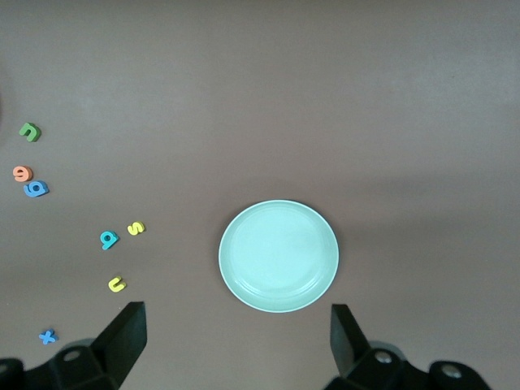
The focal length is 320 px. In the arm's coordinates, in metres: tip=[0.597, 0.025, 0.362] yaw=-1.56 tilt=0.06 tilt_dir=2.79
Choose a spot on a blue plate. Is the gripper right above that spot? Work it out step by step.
Blue plate: pixel (279, 253)
Going straight down, the gripper lands at: (258, 194)
Gap right in the image ~ 0.034 m
Gap up in the image ~ -0.103 m
Image right, in the arm's axes = (cos(yaw), sin(yaw)) = (cos(-1.56), sin(-1.56)) = (0.011, -1.000)
Image up, in the arm's axes = (-sin(yaw), cos(yaw)) = (1.000, 0.011)
Move = gap right * image right + gap up * image up = 0.034 * (0.011, -1.000) + (-0.103) * (1.000, 0.011) = (-0.103, -0.035) m
New position = tip + move = (0.597, 0.025) + (-0.103, -0.035) = (0.494, -0.010) m
Length of the move = sqrt((-0.103)**2 + (-0.035)**2) = 0.109 m
Lined up (within 0.02 m)? 0.109 >= 0.02, so no
